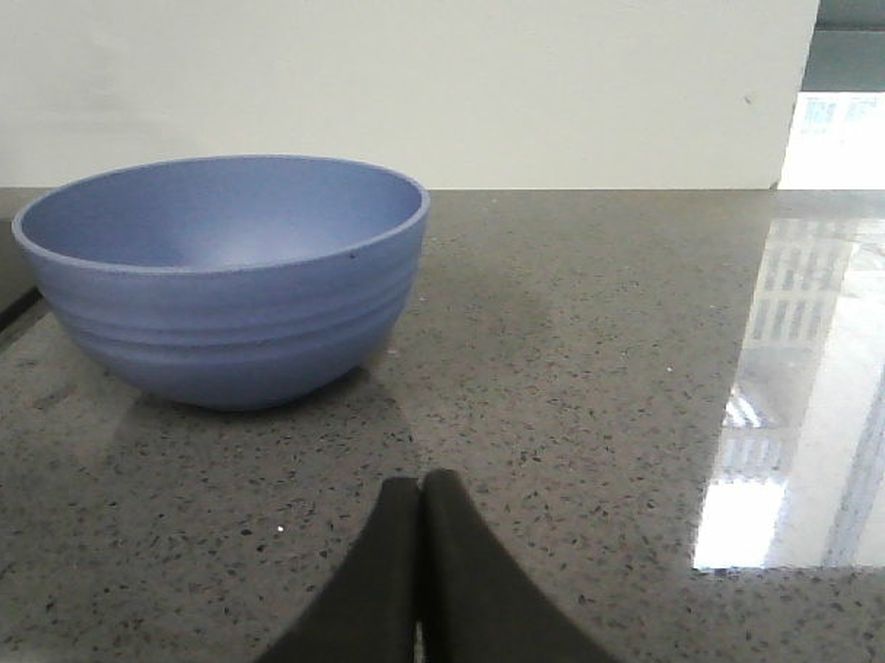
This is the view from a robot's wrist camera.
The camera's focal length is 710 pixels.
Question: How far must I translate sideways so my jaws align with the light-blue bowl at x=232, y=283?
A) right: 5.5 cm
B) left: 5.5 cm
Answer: B) left: 5.5 cm

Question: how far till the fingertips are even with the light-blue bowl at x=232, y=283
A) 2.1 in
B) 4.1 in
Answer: B) 4.1 in

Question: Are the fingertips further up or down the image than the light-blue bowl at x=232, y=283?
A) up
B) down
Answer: B) down

